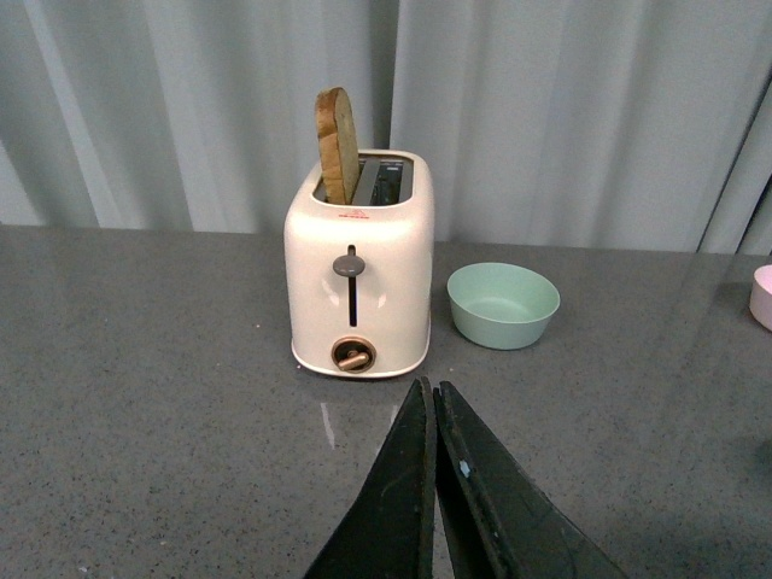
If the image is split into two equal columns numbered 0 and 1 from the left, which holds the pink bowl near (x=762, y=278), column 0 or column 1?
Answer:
column 1
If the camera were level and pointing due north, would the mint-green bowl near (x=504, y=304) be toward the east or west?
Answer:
east
